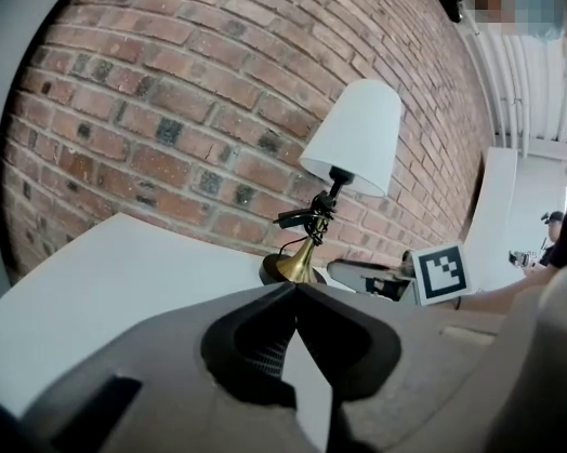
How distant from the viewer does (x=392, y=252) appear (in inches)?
21.23

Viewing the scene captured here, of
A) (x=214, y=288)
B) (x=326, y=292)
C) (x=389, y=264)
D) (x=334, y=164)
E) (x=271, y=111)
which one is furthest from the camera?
(x=389, y=264)

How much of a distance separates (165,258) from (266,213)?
0.20 metres

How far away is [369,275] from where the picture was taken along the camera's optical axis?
201 millimetres

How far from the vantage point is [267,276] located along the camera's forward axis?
263 millimetres

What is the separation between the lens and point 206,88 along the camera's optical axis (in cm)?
20.8

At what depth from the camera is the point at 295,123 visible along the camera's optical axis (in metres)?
0.28

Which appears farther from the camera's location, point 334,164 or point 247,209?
point 247,209

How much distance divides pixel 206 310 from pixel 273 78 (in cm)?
35.2

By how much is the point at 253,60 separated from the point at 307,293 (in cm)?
36.6

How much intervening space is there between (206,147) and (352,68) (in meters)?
0.37

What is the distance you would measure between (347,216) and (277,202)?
0.638 feet

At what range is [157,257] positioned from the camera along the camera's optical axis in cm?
20.7

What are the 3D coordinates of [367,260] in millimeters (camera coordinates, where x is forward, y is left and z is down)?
(495, -271, 116)

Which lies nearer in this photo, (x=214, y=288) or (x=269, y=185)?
(x=214, y=288)

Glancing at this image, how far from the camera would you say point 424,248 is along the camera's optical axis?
0.65m

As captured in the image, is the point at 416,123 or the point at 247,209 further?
the point at 416,123

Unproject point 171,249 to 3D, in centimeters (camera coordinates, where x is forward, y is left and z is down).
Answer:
(24.2, 18.1, 4.1)

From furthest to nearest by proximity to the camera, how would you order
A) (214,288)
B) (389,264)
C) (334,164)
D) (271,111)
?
(389,264), (271,111), (214,288), (334,164)

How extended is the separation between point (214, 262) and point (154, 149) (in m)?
0.22

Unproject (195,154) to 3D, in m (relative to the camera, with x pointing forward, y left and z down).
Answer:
(0.249, 0.155, -0.121)

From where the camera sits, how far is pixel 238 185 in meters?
0.29

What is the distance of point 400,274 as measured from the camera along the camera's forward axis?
0.577 ft
